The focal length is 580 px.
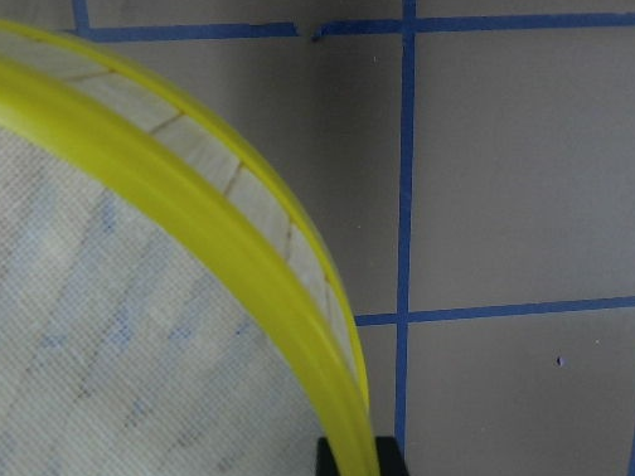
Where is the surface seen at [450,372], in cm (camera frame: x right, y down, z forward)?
(12.1, 12.2, 52.8)

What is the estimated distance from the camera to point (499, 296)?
50.9 centimetres

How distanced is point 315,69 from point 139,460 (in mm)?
340

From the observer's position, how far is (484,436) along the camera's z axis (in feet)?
1.813

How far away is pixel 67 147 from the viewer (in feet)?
0.290

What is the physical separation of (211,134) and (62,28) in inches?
13.75

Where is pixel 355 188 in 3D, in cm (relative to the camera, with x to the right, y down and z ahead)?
(3.1, -4.0, 47.0)

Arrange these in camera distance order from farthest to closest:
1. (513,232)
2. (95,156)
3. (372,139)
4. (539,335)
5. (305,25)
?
(539,335)
(513,232)
(372,139)
(305,25)
(95,156)

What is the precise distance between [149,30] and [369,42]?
0.160 metres

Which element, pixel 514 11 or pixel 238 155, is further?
pixel 514 11

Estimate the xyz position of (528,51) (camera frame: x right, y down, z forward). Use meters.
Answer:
(0.162, -0.143, 0.449)

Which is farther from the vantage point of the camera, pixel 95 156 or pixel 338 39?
pixel 338 39

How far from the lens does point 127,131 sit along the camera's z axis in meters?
0.093

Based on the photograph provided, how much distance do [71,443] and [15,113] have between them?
0.107 m

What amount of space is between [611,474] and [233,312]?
1.908 ft

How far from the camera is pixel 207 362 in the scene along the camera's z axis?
0.151 m

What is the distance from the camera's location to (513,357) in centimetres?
52.9

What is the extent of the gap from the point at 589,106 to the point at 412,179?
15.1cm

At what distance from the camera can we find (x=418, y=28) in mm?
437

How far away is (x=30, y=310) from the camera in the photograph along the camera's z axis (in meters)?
0.146

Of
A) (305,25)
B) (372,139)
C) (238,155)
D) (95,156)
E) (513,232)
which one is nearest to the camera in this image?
(95,156)

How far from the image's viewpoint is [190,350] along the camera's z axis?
0.495 feet

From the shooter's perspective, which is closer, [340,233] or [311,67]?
[311,67]
